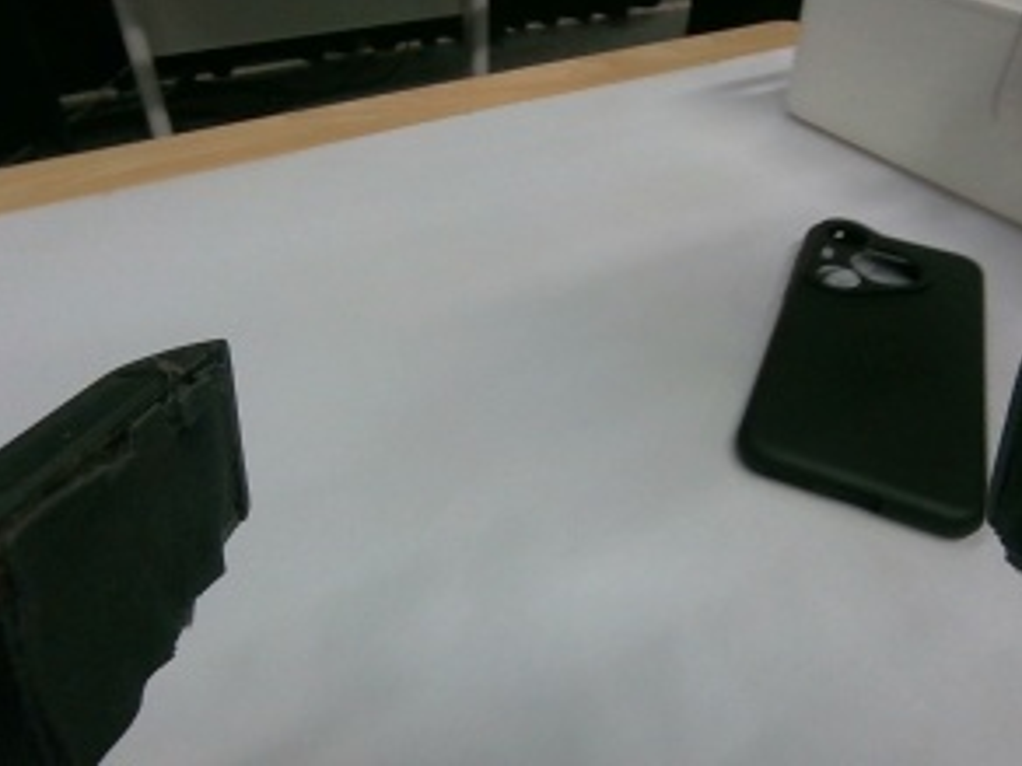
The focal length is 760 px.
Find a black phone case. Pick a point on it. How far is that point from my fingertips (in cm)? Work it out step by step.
Where the fingertips would meet: pixel (611, 397), depth ~ 11.4 cm
Black phone case: pixel (862, 421), depth ~ 25.3 cm
Ahead = object depth - fingertip depth = 25.3 - 11.4 = 13.9 cm
Right of the fingertips ~ 9.6 cm
Down from the fingertips ~ 1.7 cm
Distance = sqrt(ahead**2 + right**2 + down**2) = sqrt(13.9**2 + 9.6**2 + 1.7**2) = 17.0 cm
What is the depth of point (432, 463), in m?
0.243
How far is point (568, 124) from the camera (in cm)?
45.0
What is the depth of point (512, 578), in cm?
21.3
